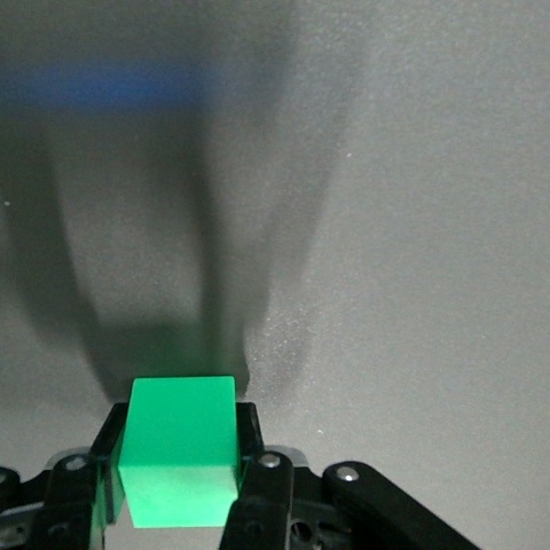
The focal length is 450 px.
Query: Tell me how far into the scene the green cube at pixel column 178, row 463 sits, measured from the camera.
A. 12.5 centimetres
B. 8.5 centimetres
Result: A. 12.5 centimetres
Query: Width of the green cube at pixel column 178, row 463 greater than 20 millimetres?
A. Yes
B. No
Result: A. Yes
